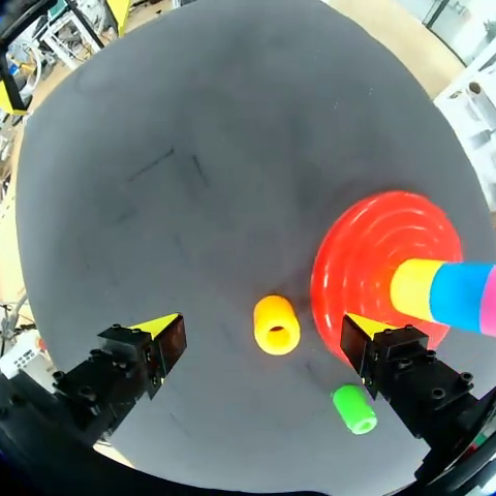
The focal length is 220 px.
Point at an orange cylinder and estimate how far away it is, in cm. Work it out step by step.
Location: (276, 323)
Edges: (253, 324), (299, 324)
Apparent size = 299 − 253 = 46 px
Real size ≈ 2.8 cm
Distance = focal length × real size / apparent size = 220 × 2.8 / 46 = 13.4 cm
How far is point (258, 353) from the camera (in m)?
0.173
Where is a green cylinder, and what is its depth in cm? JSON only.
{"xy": [353, 409], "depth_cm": 13.7}
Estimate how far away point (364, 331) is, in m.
0.080
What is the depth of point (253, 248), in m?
0.178
